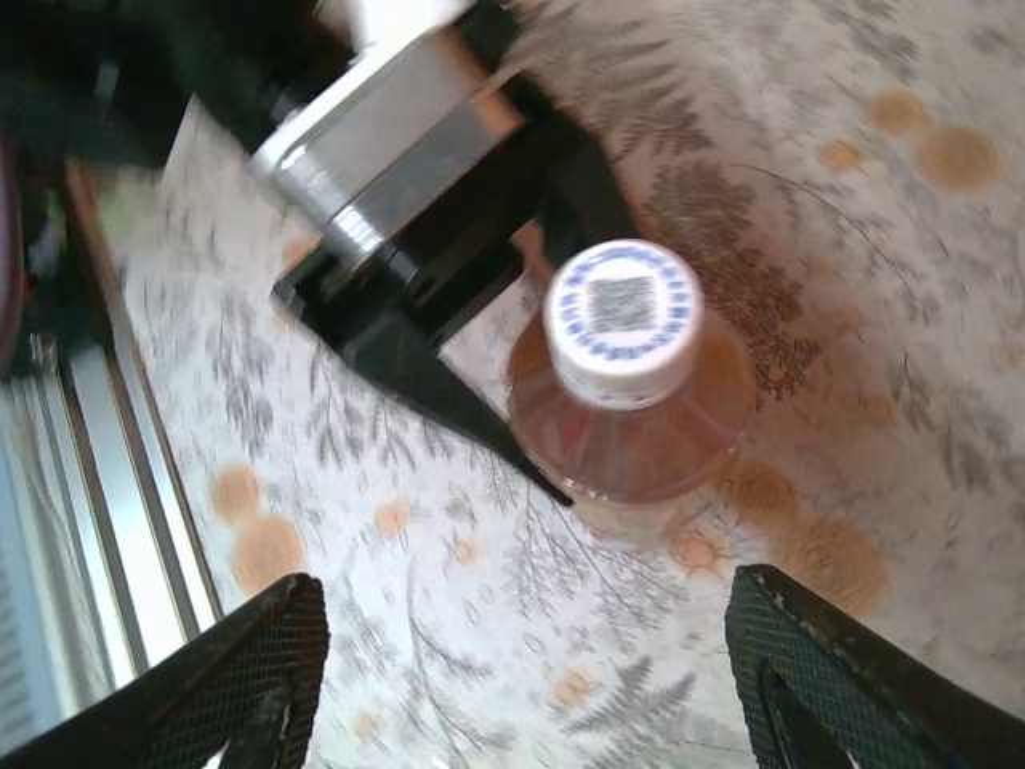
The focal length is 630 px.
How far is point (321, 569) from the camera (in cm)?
30.8
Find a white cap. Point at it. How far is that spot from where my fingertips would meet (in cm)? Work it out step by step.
Where the fingertips would meet: pixel (527, 599), depth ≈ 9.6 cm
White cap: pixel (625, 305), depth ≈ 11.8 cm
Ahead = object depth - fingertip depth = 11.8 - 9.6 = 2.2 cm
Right of the fingertips ≈ 1.9 cm
Down from the fingertips ≈ -4.8 cm
Straight-line distance = sqrt(ahead^2 + right^2 + down^2) = sqrt(2.2^2 + 1.9^2 + (-4.8)^2) = 5.6 cm
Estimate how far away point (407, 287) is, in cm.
17.3
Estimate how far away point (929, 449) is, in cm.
27.5
